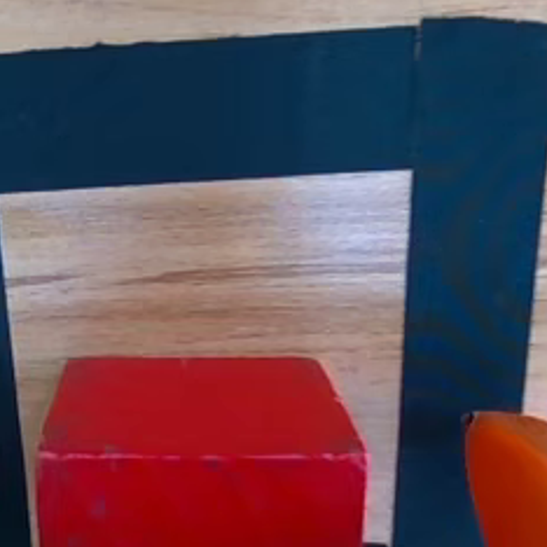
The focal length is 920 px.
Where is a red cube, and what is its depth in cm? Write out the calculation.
Position in the image: (204, 513)
Endpoints: (37, 524), (362, 528)
Size in the image = √((362 - 37)² + (528 - 524)²) = 325 px
Real size ≈ 4.2 cm
Distance = focal length × real size / size in the image = 920 × 4.2 / 325 = 11.9 cm
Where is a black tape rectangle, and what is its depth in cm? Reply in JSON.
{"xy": [204, 104], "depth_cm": 13.4}
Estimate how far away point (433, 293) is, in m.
0.142
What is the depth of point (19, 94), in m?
0.134
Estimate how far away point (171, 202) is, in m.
0.139
